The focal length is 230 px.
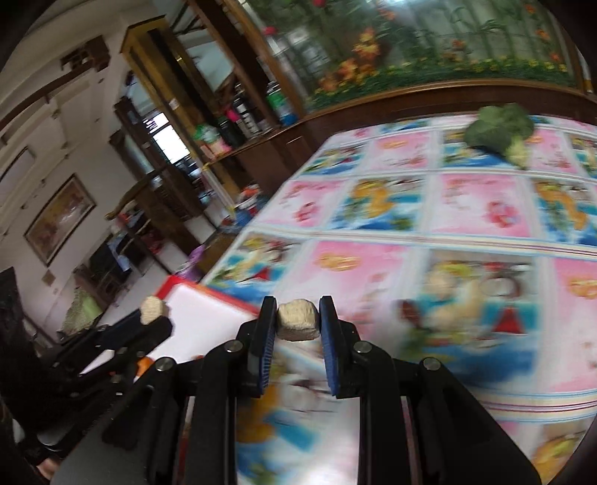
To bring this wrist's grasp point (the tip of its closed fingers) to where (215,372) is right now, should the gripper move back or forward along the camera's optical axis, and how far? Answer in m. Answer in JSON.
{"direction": "back", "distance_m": 0.068}

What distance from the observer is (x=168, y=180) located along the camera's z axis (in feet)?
10.435

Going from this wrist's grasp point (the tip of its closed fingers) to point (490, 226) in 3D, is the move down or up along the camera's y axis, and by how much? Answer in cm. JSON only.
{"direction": "up", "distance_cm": 5.8}

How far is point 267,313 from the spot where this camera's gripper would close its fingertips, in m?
0.033

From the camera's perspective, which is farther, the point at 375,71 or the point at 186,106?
the point at 186,106

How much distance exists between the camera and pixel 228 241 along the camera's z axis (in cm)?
107.7

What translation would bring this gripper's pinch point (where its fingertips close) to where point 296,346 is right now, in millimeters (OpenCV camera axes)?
(0, 61, 80)

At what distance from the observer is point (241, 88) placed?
62.37 inches

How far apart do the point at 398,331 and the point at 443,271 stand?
7.2cm

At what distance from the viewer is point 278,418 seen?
0.158 metres

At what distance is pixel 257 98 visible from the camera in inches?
52.29

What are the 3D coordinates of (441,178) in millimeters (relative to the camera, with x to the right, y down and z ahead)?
(210, -97, 273)

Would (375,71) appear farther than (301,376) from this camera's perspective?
Yes

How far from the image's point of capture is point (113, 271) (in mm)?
3055

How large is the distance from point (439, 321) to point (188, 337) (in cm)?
29.0

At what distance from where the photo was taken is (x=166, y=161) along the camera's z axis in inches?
120.84

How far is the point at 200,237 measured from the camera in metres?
2.928

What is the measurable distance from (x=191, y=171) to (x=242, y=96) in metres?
2.533

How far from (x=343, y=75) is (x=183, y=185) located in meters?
3.165

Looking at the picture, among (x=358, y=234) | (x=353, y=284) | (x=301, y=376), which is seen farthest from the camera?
(x=358, y=234)

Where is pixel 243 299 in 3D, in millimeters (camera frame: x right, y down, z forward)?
(-70, 70, 295)

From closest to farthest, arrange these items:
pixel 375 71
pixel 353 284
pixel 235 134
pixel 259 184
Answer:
pixel 353 284 → pixel 375 71 → pixel 235 134 → pixel 259 184

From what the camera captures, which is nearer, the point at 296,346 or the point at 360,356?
the point at 360,356

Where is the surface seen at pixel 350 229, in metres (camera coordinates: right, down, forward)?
(0.072, -0.022, 0.295)

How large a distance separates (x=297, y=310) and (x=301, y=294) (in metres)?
0.149

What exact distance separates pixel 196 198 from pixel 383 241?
381.3cm

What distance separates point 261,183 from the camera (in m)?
1.776
